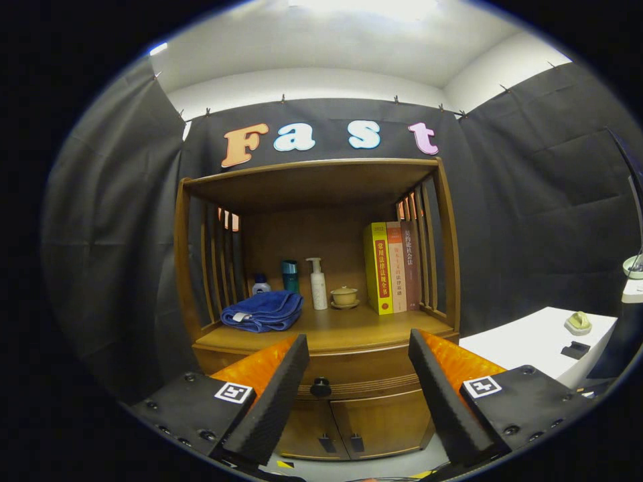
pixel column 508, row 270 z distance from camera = 104 centimeters.
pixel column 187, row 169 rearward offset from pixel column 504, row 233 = 19 centimeters.
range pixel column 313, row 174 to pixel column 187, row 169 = 132 centimeters.
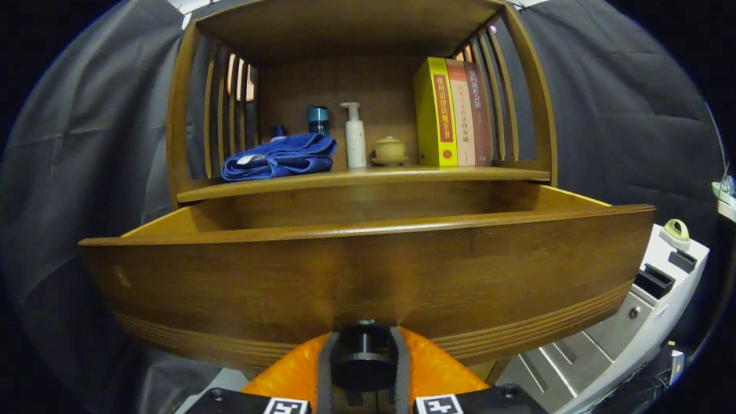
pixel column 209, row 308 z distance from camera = 14 centimeters.
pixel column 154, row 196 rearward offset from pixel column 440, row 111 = 31 centimeters.
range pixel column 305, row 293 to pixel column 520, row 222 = 13 centimeters.
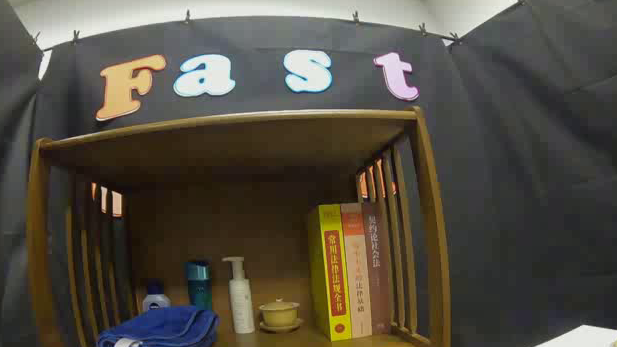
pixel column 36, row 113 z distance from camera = 117 centimeters.
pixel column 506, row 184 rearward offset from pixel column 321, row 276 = 74 centimeters.
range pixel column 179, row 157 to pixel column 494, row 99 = 159 centimeters.
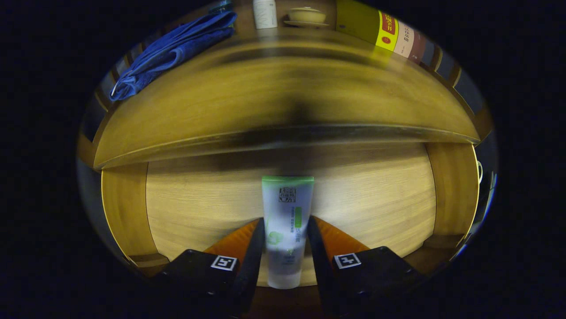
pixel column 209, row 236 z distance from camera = 14 centimeters.
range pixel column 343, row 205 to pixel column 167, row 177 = 23 centimeters.
